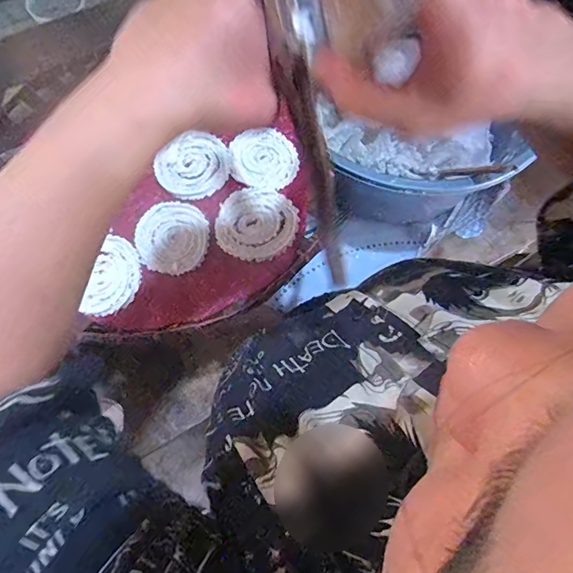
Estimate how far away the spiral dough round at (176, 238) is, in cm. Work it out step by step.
Edge pixels: (134, 238), (210, 238)
Real size ≈ 8.1 cm
Apparent size = 210 - 134 = 76 px
Focal length ≈ 450 px
Depth = focal length * real size / apparent size = 450 * 8.1 / 76 = 48.0 cm
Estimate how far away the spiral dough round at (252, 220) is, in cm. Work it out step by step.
Edge pixels: (214, 224), (299, 224)
Real size ≈ 9.2 cm
Apparent size = 299 - 214 = 85 px
Depth = focal length * real size / apparent size = 450 * 9.2 / 85 = 48.7 cm
